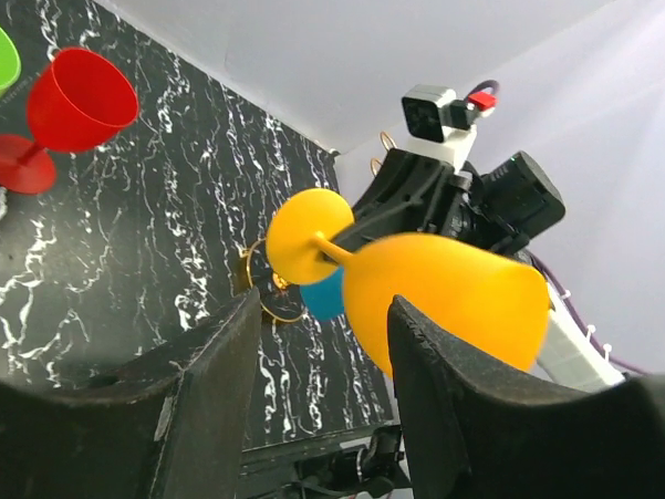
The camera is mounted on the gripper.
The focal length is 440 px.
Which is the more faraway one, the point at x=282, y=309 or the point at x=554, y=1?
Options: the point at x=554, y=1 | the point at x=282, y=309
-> the point at x=554, y=1
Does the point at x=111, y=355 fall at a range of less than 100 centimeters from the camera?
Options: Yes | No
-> Yes
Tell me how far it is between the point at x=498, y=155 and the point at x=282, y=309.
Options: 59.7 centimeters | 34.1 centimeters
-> 59.7 centimeters
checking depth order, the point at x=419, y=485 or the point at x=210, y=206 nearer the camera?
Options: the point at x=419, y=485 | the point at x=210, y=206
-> the point at x=419, y=485
